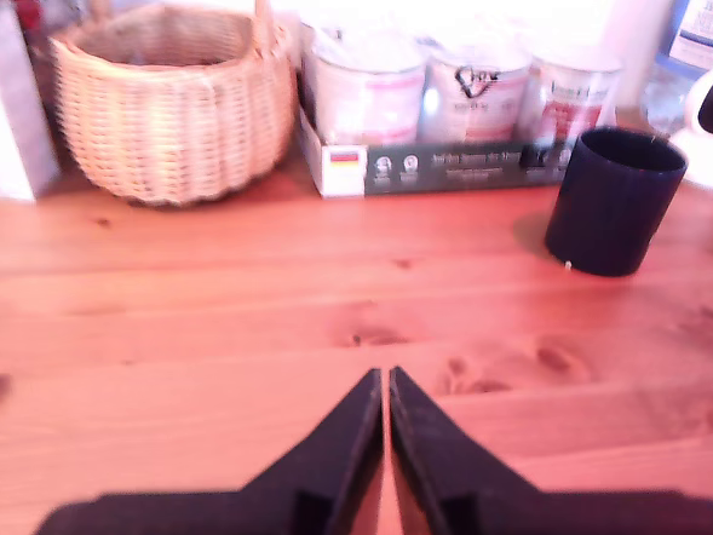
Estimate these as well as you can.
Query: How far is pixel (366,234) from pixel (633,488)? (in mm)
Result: 270 mm
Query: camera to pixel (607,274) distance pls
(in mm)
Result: 450 mm
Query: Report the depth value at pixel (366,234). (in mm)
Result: 477 mm
